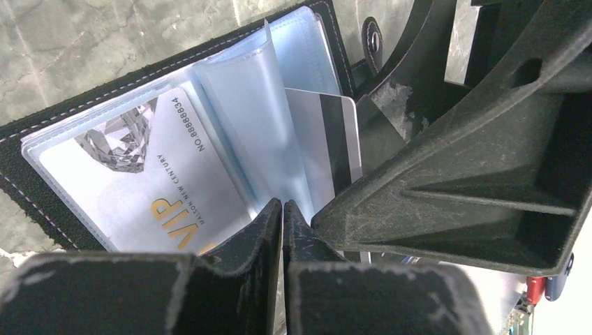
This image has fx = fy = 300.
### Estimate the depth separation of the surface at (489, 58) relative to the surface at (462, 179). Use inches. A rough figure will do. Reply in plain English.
Measured from the camera, the surface at (489, 58) sits behind the surface at (462, 179) by 1 inch.

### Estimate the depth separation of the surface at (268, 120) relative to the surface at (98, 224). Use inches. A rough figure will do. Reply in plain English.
Measured from the camera, the surface at (268, 120) sits behind the surface at (98, 224) by 1 inch.

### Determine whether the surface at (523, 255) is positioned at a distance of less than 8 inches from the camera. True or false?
True

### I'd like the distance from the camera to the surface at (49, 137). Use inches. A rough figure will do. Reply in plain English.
From the viewpoint of this photo, the surface at (49, 137) is 4 inches away.

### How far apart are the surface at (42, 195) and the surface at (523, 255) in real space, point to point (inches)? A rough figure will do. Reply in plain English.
The straight-line distance between the surface at (42, 195) and the surface at (523, 255) is 6 inches.

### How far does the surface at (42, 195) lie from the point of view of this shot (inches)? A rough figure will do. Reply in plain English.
Seen from the camera, the surface at (42, 195) lies at a depth of 4 inches.

